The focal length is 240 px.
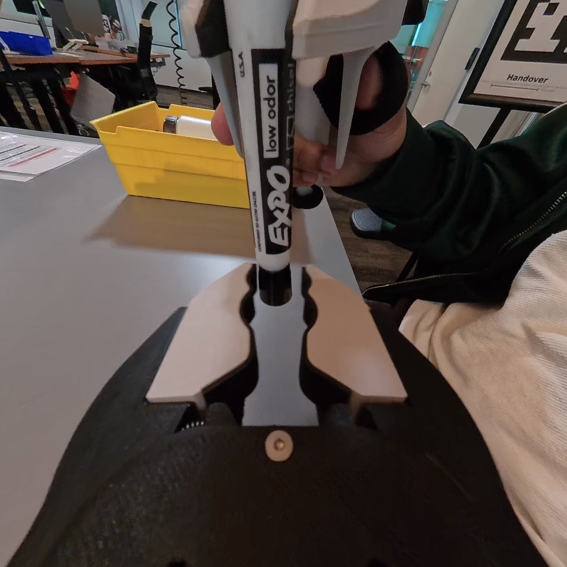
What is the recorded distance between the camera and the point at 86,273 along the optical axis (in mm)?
257

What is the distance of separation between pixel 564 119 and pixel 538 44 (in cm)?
58.8

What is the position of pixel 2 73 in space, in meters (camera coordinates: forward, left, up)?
(1.579, 1.865, 1.393)

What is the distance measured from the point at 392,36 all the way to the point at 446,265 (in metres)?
0.289

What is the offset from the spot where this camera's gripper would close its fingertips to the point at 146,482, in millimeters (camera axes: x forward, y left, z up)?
(-99, 24, -47)

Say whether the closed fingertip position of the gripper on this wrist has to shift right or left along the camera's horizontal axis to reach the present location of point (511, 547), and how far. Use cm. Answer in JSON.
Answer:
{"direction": "right", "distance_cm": 4.0}

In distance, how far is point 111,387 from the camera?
65 mm

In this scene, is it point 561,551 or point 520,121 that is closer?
point 561,551

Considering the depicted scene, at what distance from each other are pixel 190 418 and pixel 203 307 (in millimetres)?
42

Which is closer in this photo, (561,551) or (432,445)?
(432,445)

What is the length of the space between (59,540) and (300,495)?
0.132 ft

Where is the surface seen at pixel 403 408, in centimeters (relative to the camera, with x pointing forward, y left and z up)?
(6.0, -3.1, -3.2)

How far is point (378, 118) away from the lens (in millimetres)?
118

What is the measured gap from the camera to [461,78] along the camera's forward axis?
2.400m

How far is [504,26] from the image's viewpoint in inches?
22.37

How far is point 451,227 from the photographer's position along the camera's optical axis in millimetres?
262

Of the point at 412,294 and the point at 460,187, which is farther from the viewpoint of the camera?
the point at 412,294

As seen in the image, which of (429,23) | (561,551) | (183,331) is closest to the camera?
(183,331)

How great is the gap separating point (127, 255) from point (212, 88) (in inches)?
73.98

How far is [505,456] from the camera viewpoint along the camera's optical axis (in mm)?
184

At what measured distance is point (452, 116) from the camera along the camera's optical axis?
2.383 meters

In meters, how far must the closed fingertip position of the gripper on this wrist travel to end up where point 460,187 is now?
0.229

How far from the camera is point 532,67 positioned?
1.883ft

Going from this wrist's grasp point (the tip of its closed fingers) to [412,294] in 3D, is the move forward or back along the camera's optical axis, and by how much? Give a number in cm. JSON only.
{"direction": "forward", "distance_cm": 19.4}

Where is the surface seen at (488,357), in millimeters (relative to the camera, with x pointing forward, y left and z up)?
(228, -196, -71)

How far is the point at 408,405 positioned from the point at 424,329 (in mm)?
277

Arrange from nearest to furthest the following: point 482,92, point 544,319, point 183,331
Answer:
point 183,331
point 544,319
point 482,92
